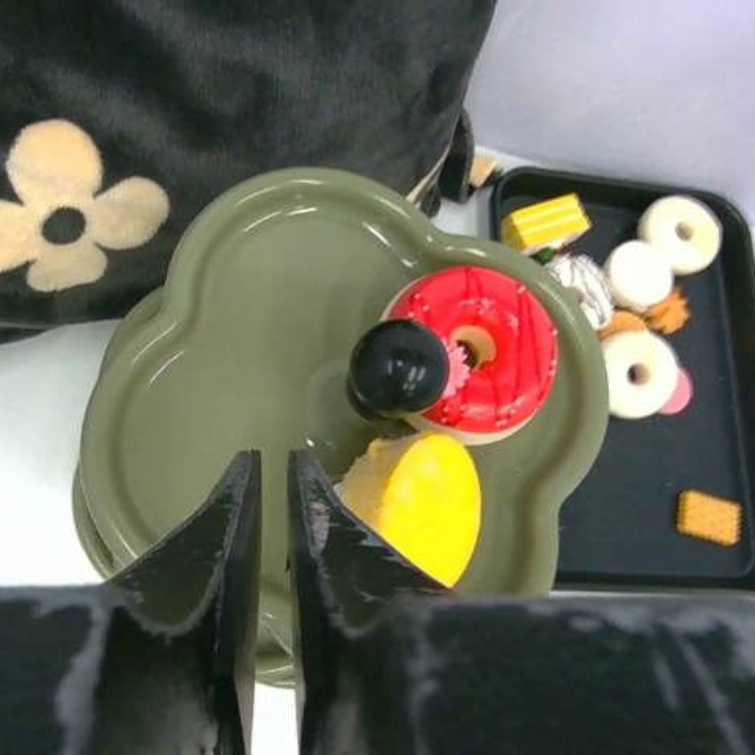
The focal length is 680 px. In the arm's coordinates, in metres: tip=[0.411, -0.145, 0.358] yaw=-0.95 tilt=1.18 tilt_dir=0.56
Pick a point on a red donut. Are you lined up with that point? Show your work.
Red donut: pixel (469, 302)
Going straight down, the gripper lands at: (199, 546)
Offset right in the image ≈ 0.086 m
Offset up in the image ≈ 0.076 m
Image right, in the arm's axes = (cos(yaw), sin(yaw)) = (cos(-0.95), sin(-0.95)) = (0.582, -0.813)
Image up, in the arm's axes = (-sin(yaw), cos(yaw)) = (0.813, 0.582)
Move = offset right × image right + offset up × image up = 0.086 × (0.582, -0.813) + 0.076 × (0.813, 0.582) = (0.112, -0.026) m
Target = tip + move = (0.411, -0.145) + (0.112, -0.026) = (0.523, -0.171) m
Length of the move = √(0.112² + (-0.026)²) = 0.115 m
Lined up (within 0.02 m)? 0.115 ≥ 0.02, so no
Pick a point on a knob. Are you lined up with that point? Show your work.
Knob: pixel (398, 354)
Going straight down, the gripper lands at: (199, 546)
Offset right in the image ≈ 0.043 m
Offset up in the image ≈ 0.039 m
Image right, in the arm's axes = (cos(yaw), sin(yaw)) = (cos(-0.95), sin(-0.95)) = (0.582, -0.813)
Image up, in the arm's axes = (-sin(yaw), cos(yaw)) = (0.813, 0.582)
Move = offset right × image right + offset up × image up = 0.043 × (0.582, -0.813) + 0.039 × (0.813, 0.582) = (0.057, -0.012) m
Target = tip + move = (0.411, -0.145) + (0.057, -0.012) = (0.468, -0.157) m
Length of the move = √(0.057² + (-0.012)²) = 0.058 m
Lined up (within 0.02 m)? 0.058 ≥ 0.02, so no
